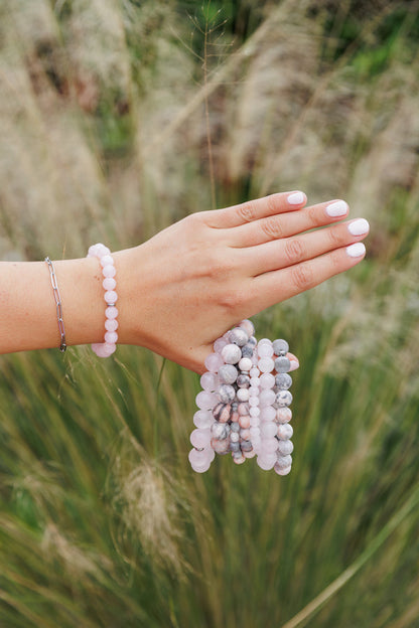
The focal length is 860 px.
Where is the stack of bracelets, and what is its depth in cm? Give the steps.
Position in the image: (244, 403)
Edges: (240, 463), (250, 322)
Apparent size = √((250 − 240)² + (463 − 322)²) = 141 px
Physical size ≈ 9.2 cm
Depth = focal length × physical size ÷ apparent size = 860 × 9.2 ÷ 141 = 56.1 cm
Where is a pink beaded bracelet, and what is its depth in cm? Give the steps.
Position in the image: (108, 299)
Edges: (104, 245), (109, 355)
Apparent size = √((109 − 104)² + (355 − 245)²) = 110 px
Physical size ≈ 7.3 cm
Depth = focal length × physical size ÷ apparent size = 860 × 7.3 ÷ 110 = 57.1 cm
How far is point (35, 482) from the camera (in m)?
0.67
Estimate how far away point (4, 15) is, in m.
0.71
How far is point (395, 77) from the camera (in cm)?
71.2
